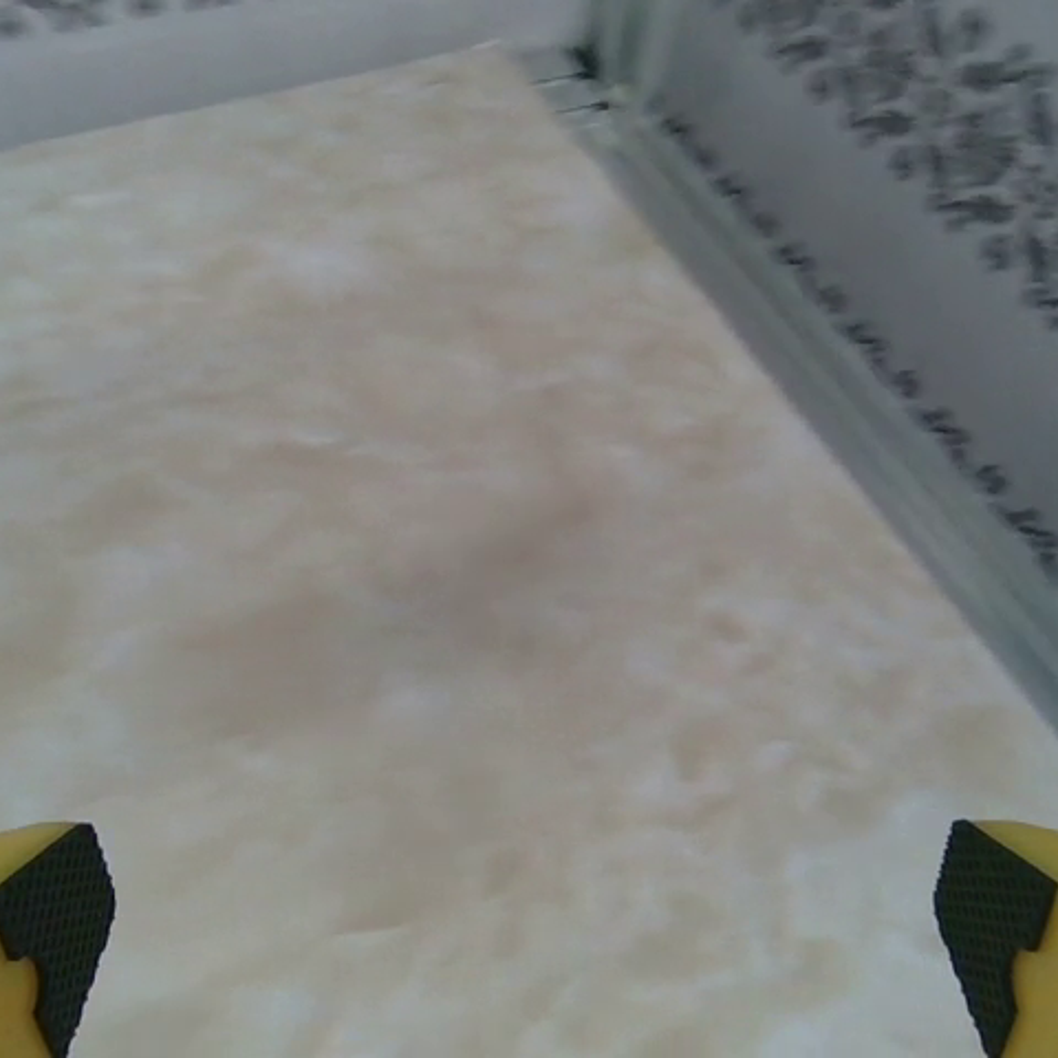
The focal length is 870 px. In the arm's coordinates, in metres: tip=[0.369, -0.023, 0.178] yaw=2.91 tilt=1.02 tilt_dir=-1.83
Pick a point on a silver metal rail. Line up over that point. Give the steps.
Silver metal rail: at (873, 463)
Going straight down, the gripper lands at: (499, 996)
Offset right in the picture ≈ 0.152 m
Offset up in the picture ≈ 0.194 m
Picture right, in the arm's axes = (cos(yaw), sin(yaw)) = (cos(2.91), sin(2.91)) = (-0.973, 0.230)
Picture up, in the arm's axes = (-sin(yaw), cos(yaw)) = (-0.230, -0.973)
Move = offset right * picture right + offset up * picture up = 0.152 * (-0.973, 0.230) + 0.194 * (-0.230, -0.973) = (-0.193, -0.154) m
Goal = tip + move = (0.369, -0.023) + (-0.193, -0.154) = (0.176, -0.177) m
Length of the move = sqrt((-0.193)^2 + (-0.154)^2) = 0.247 m
Already lined up (within 0.02 m)? 0.247 >= 0.02, so no
